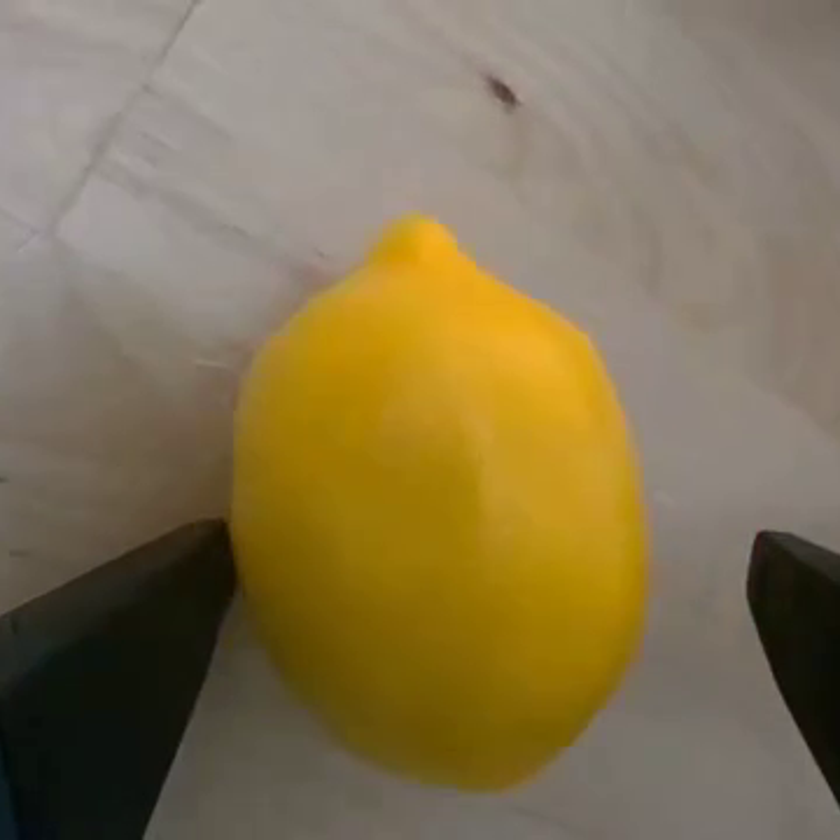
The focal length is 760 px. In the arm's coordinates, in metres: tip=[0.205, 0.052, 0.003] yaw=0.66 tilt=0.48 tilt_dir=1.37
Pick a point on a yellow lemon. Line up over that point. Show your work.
Yellow lemon: at (444, 505)
Spot straight below the gripper: (497, 551)
Gap right in the image ≈ -0.017 m
Gap up in the image ≈ 0.011 m
Image right, in the arm's axes = (cos(yaw), sin(yaw)) = (cos(0.66), sin(0.66)) = (0.790, 0.613)
Image up, in the arm's axes = (-sin(yaw), cos(yaw)) = (-0.613, 0.790)
Move = gap right * image right + gap up * image up = -0.017 * (0.790, 0.613) + 0.011 * (-0.613, 0.790) = (-0.020, -0.002) m
Target = tip + move = (0.205, 0.052) + (-0.020, -0.002) = (0.185, 0.050) m
Distance to move = sqrt((-0.020)^2 + (-0.002)^2) = 0.02010 m
Lined up before the move (within 0.02 m)? 0.02010 >= 0.02, so no
